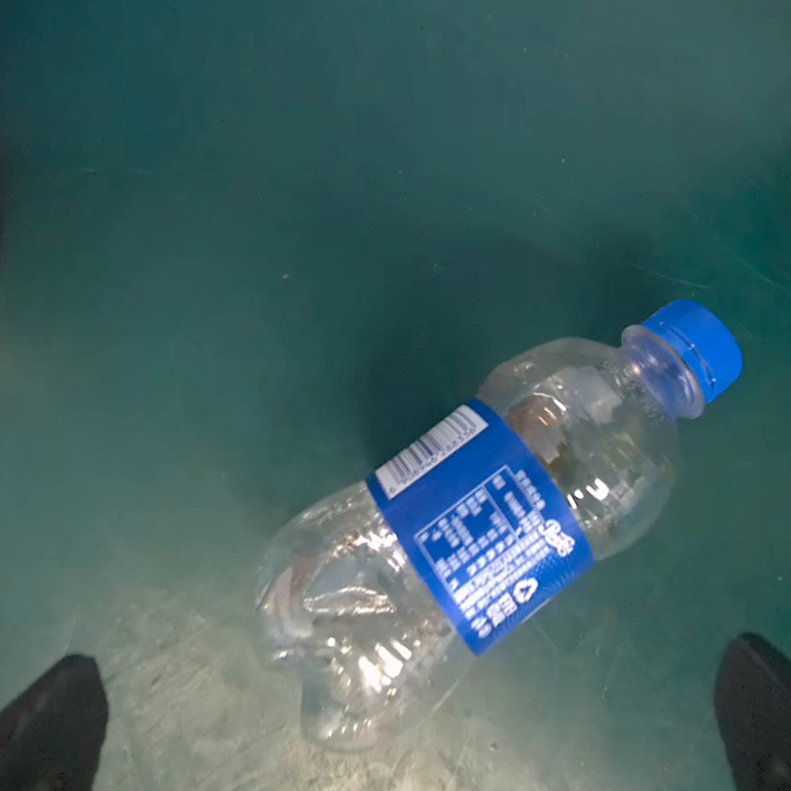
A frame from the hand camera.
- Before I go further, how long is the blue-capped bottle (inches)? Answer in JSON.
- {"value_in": 6.0}
